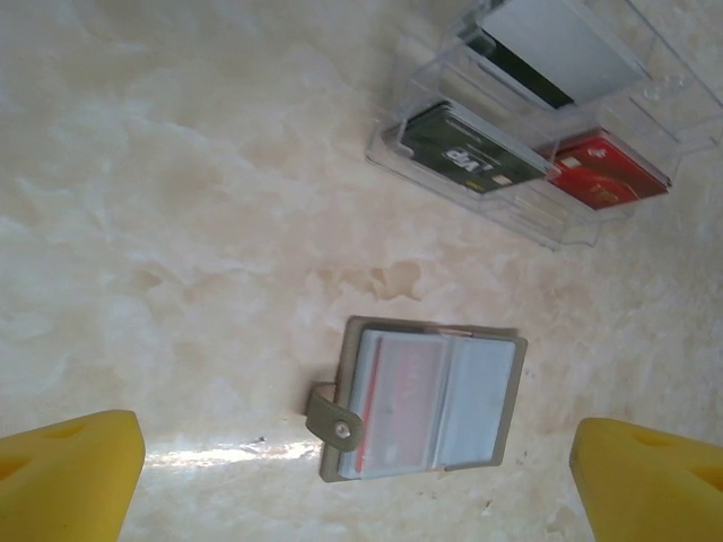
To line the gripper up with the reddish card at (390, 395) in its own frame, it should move 2.1 centimeters right and 12.3 centimeters down.
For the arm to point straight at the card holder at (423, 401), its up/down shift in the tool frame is 13.7 centimeters down.
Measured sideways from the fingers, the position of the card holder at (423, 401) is 4.5 centimeters right.
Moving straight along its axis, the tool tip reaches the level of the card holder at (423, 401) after 16.3 centimeters.
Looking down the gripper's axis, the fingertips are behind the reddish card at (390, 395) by 15.4 centimeters.
